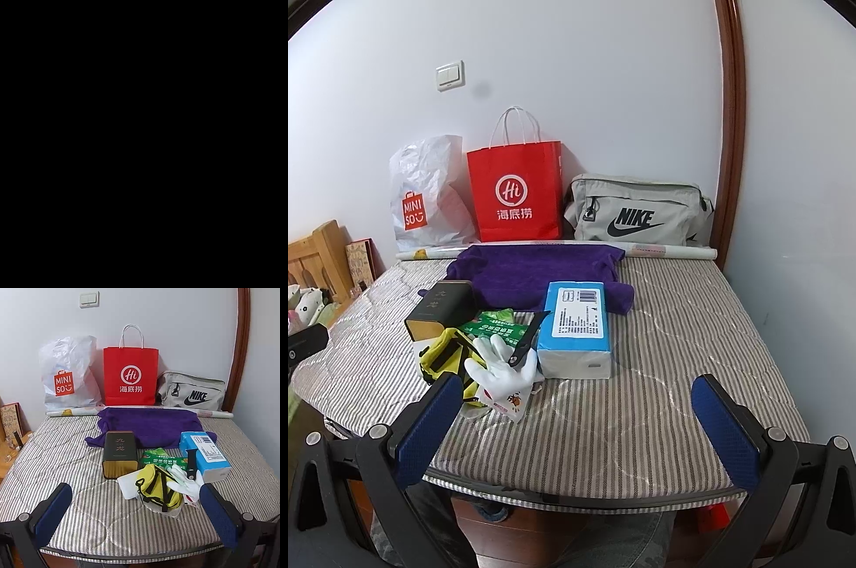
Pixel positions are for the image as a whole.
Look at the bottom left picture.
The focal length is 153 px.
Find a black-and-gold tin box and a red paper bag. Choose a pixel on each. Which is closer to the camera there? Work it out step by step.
Black-and-gold tin box: at (120, 457), depth ≈ 33.3 cm
Red paper bag: at (130, 376), depth ≈ 60.5 cm
Depths: 33.3 < 60.5
Answer: black-and-gold tin box
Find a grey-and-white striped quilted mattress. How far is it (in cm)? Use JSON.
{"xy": [59, 457], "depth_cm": 41.1}
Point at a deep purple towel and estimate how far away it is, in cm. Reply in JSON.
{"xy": [151, 424], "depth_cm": 56.9}
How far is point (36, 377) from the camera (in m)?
0.633
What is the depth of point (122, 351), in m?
0.540
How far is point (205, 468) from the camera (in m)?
0.320
